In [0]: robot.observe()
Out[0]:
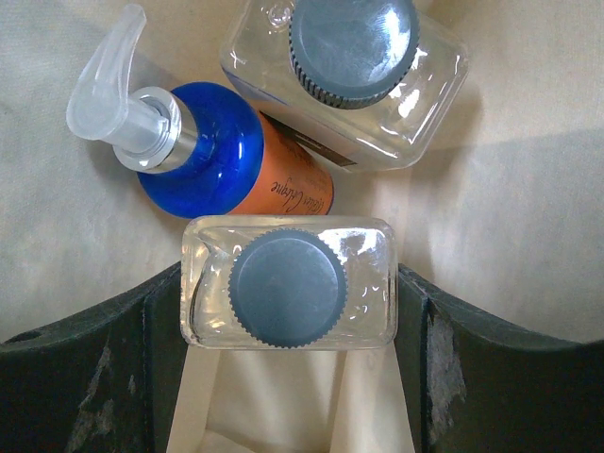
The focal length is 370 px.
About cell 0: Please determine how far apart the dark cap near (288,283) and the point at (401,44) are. 6.8 cm
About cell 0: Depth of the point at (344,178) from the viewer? 25.8 cm
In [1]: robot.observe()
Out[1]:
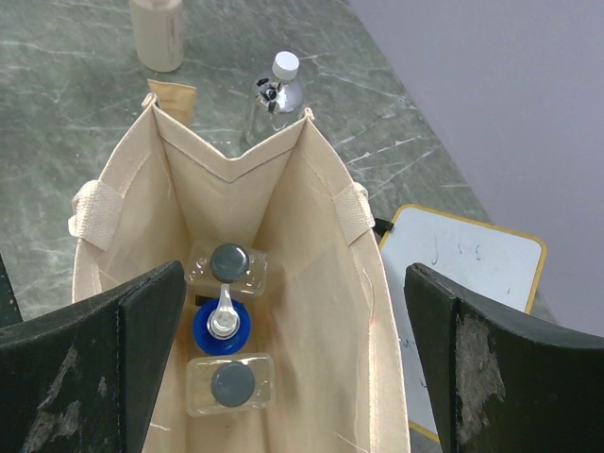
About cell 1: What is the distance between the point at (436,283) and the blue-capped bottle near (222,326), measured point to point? 24.1 cm
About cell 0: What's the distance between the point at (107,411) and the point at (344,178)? 20.7 cm
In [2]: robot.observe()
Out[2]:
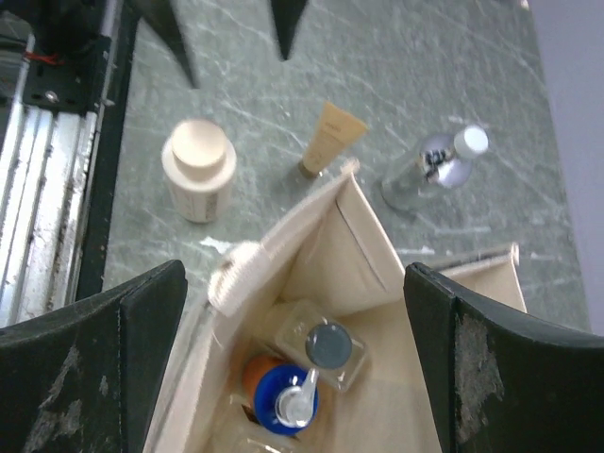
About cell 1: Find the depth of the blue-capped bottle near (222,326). 31.8 cm
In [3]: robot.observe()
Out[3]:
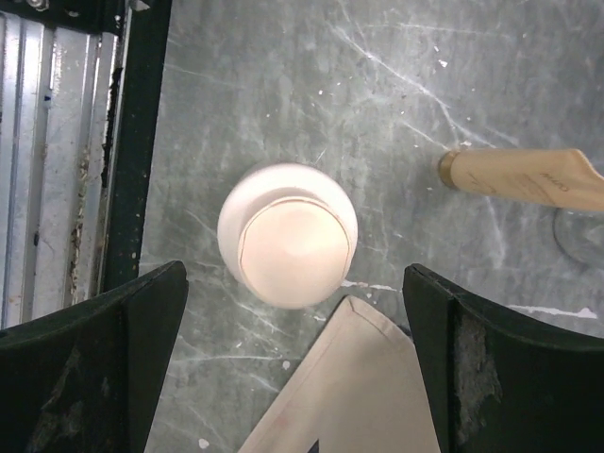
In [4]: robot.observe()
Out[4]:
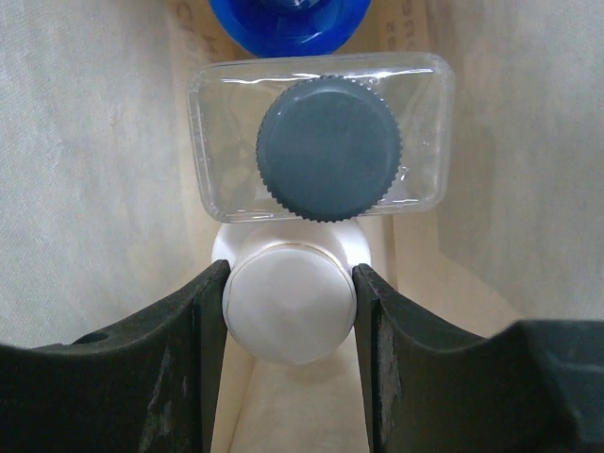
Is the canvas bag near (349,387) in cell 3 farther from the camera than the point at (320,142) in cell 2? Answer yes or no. no
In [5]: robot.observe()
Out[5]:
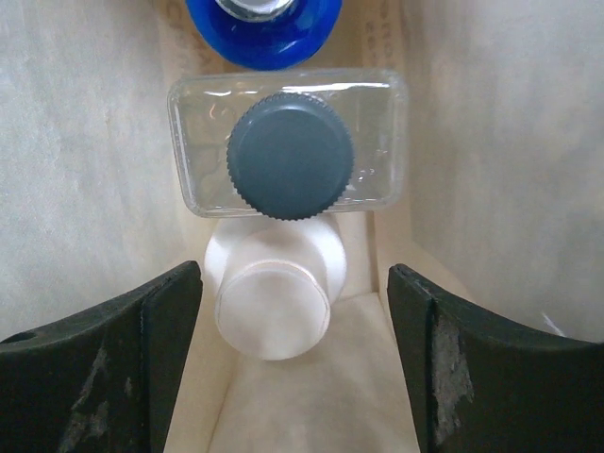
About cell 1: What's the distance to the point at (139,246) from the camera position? 28.9 cm
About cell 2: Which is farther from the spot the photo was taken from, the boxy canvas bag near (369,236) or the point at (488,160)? the point at (488,160)
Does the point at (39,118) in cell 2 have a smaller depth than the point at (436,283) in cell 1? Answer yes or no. no
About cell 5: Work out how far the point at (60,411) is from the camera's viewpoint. 6.3 cm
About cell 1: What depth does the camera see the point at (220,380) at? 29.9 cm
